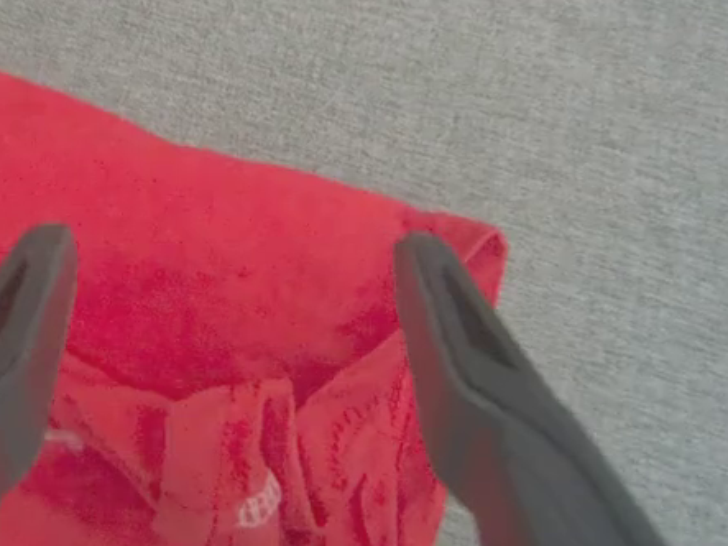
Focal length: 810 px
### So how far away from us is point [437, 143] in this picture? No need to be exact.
The depth is 21 cm.

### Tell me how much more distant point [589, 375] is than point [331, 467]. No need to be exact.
My estimate is 3 cm.

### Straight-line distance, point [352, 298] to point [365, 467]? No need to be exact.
About 4 cm apart.

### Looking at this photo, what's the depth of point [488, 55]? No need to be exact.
21 cm, roughly.

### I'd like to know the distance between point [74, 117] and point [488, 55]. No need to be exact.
Roughly 11 cm.

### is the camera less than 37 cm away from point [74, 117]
Yes

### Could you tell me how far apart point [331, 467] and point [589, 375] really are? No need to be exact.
Estimated: 7 cm.

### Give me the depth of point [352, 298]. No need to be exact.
The depth is 19 cm.

